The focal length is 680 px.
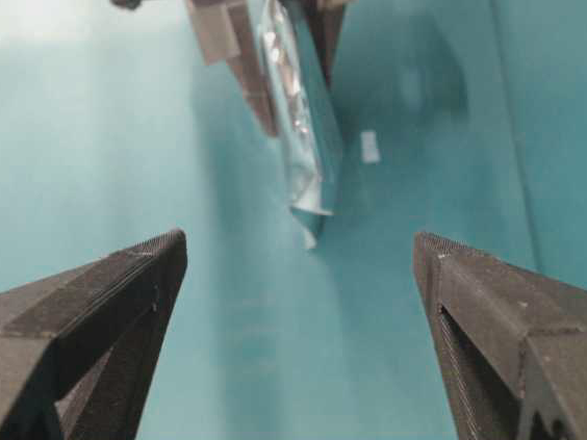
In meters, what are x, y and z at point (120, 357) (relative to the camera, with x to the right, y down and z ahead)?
(-0.033, 0.026, 0.128)

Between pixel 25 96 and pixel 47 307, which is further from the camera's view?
pixel 25 96

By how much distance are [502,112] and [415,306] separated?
0.128 m

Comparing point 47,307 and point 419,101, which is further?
point 419,101

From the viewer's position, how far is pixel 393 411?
0.375 m

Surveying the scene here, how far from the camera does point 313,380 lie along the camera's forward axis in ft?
1.242

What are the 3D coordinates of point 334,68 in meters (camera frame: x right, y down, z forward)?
(0.025, -0.092, 0.411)

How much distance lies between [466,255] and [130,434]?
71 mm

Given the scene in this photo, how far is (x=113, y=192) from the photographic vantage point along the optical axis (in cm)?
39.8

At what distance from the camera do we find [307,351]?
38.1 centimetres

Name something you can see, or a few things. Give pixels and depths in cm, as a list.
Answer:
- bag (304, 141): 28.3 cm

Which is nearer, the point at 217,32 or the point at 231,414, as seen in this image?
the point at 217,32

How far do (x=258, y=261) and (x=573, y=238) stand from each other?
18.3cm

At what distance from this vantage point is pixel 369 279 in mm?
388

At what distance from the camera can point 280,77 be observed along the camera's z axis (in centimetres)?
29.0

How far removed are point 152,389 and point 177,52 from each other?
0.200 m

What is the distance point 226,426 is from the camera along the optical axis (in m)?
0.375

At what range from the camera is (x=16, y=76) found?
41.2 cm
